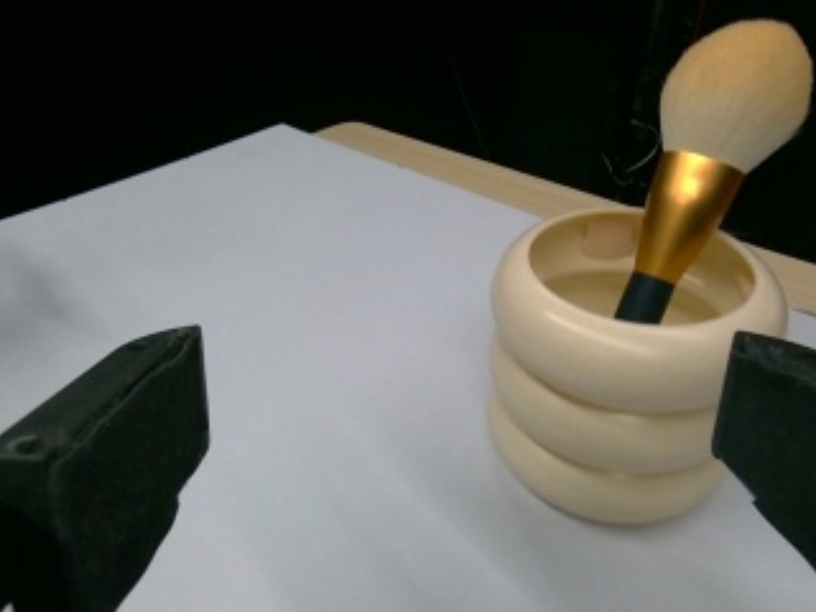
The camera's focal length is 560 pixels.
To centre the gold ferrule, which direction would be productive to pan, right or left?
A) right B) left
A
Is a small leftward camera yaw a good way to centre the gold ferrule?
A) yes B) no
B
